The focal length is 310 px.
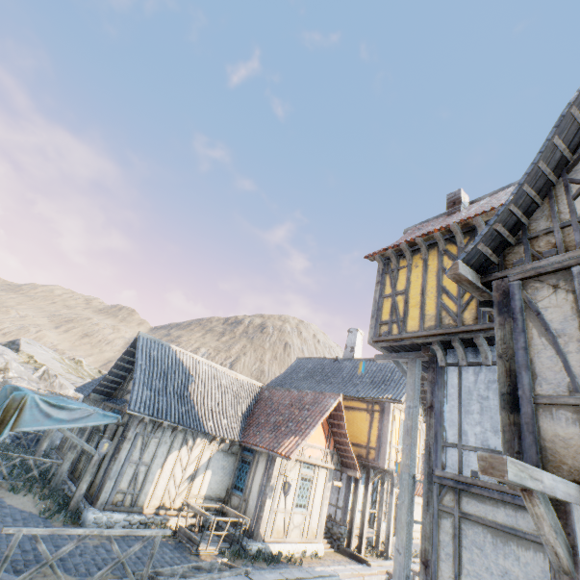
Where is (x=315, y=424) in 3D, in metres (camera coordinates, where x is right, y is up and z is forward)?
(1.08, -5.64, 13.00)

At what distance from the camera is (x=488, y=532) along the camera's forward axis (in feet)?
18.8

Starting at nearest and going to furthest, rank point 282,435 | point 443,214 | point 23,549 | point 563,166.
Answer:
point 563,166 < point 23,549 < point 443,214 < point 282,435

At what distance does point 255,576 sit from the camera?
9.28 meters

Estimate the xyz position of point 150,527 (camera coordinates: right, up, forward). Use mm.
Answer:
(-4816, -8190, 10694)

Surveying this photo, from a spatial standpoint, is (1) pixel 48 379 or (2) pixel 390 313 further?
(1) pixel 48 379

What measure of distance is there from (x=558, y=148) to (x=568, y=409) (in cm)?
399

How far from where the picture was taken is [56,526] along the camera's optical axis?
9.06 meters

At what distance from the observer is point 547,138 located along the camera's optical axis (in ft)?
16.0

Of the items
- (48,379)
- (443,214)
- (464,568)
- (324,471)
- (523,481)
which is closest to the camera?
(523,481)

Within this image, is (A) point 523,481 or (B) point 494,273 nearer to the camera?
(A) point 523,481

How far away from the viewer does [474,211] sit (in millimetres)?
8579

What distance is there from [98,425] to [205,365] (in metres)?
5.35

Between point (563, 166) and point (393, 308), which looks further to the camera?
point (393, 308)

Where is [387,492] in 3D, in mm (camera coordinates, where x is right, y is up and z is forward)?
(6630, -13889, 21381)

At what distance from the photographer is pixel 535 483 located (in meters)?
2.92

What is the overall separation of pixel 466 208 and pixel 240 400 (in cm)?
1321

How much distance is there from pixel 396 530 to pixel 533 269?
20.8 ft

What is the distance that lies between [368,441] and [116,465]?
11.4 meters

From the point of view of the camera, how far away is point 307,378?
21.2 m

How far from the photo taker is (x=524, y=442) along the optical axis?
13.0ft

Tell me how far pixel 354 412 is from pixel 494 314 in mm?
13761

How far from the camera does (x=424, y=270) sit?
28.8 ft
